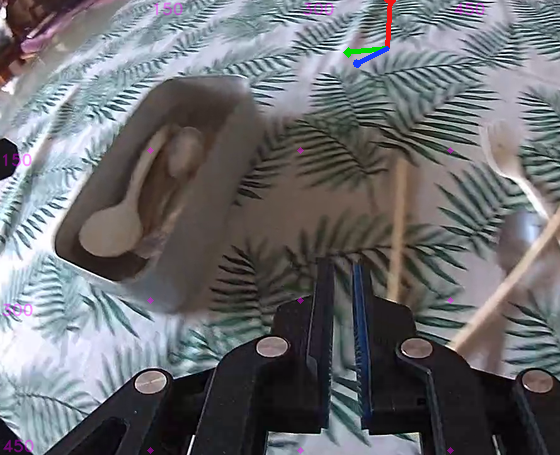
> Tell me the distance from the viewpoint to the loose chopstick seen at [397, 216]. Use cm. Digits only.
27.1
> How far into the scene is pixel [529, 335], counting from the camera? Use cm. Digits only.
19.9
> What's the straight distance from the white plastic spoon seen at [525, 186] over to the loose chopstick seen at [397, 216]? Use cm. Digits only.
10.1
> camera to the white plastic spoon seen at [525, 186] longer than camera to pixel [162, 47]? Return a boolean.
false
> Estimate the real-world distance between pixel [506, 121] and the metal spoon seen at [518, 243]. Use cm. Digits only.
12.6
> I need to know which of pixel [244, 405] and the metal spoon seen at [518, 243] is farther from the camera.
metal spoon seen at [518, 243]
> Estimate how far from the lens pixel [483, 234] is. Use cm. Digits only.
24.3
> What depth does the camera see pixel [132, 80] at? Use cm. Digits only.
50.9
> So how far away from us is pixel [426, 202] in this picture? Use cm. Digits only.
27.2
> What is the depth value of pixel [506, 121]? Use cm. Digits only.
28.6
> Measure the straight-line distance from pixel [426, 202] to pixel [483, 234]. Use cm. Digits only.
5.0
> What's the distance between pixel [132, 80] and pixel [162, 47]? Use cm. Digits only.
8.3
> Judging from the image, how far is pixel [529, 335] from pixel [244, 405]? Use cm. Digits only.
20.7
